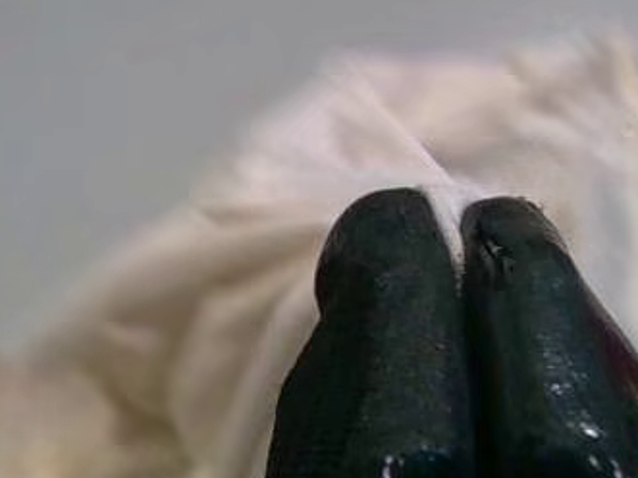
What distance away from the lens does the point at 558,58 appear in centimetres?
37.6

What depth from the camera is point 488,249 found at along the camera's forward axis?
77 millimetres

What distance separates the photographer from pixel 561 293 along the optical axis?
0.226ft

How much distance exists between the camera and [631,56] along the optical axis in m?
0.399

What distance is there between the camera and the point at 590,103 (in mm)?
360

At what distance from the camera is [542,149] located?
0.331 metres

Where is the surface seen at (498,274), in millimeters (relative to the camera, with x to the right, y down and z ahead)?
(17, 3, 73)

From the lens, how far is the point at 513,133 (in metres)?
0.333

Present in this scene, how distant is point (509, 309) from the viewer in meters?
0.068

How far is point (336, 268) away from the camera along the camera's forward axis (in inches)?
3.06
